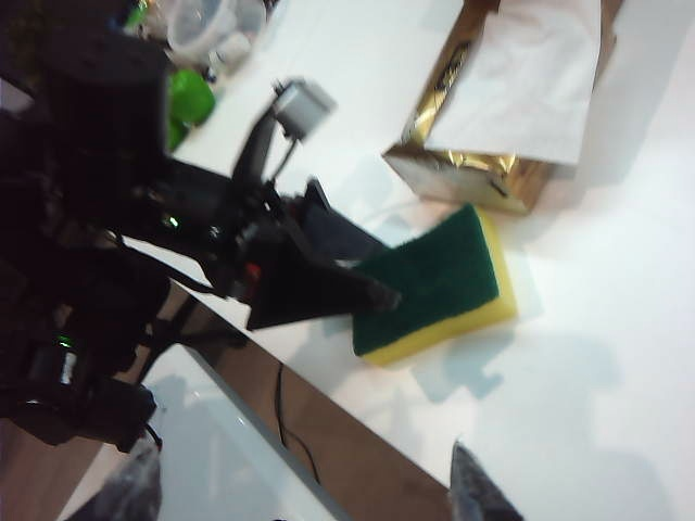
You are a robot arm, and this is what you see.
From the jaws, how far left or right is the brown cardboard box at (507, 181)? Answer in cm.
About 9.2cm to the right, I think.
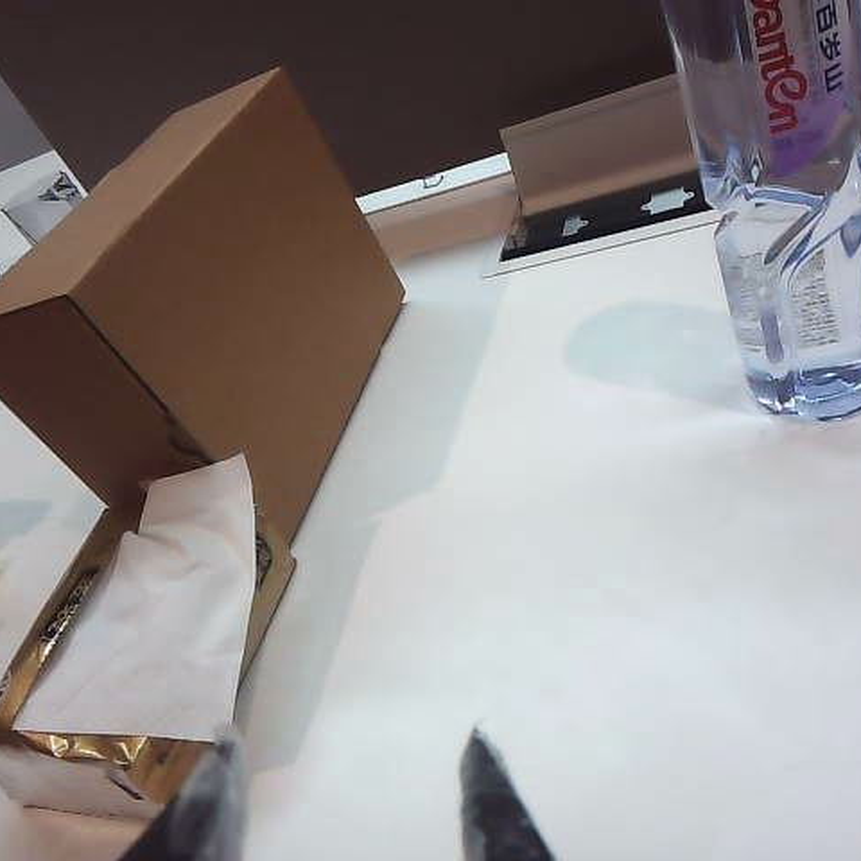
From the jaws, how far left or right is the box at (200, 318)? Answer in cm.
About 11.1cm to the left, I think.
